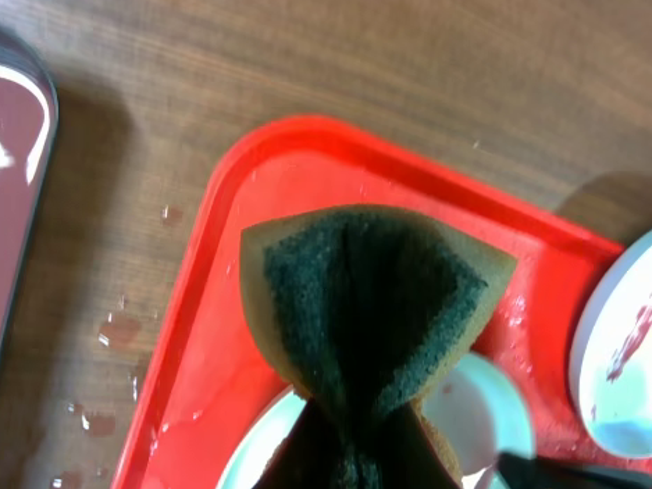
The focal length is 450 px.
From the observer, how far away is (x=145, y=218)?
203mm

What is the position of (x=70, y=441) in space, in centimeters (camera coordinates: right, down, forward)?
(-11.3, 8.8, 20.8)

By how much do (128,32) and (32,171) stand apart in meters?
0.07

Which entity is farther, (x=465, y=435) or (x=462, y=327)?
(x=465, y=435)

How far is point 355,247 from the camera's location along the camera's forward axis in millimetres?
83

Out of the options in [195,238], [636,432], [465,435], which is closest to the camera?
[195,238]

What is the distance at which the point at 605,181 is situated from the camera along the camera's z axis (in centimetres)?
27.4

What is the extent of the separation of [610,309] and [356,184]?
16.9cm

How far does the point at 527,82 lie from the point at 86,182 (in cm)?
23.0

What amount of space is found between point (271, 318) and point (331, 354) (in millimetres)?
13

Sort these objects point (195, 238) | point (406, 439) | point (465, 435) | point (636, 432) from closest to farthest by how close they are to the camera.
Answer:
1. point (406, 439)
2. point (195, 238)
3. point (465, 435)
4. point (636, 432)

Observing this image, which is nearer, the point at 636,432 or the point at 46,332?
the point at 46,332

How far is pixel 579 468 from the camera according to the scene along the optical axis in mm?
240

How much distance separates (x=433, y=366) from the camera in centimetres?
7.6

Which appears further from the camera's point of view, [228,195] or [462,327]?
[228,195]

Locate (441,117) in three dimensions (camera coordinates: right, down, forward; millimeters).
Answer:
(61, -68, 235)

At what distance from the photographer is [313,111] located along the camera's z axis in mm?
217

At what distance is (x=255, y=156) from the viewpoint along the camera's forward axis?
203 millimetres

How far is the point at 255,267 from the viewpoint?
0.09 meters

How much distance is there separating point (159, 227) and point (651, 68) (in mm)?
308

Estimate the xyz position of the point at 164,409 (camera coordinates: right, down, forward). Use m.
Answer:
(-0.074, 0.076, 0.214)

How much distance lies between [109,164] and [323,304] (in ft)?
0.51

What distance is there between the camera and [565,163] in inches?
10.35
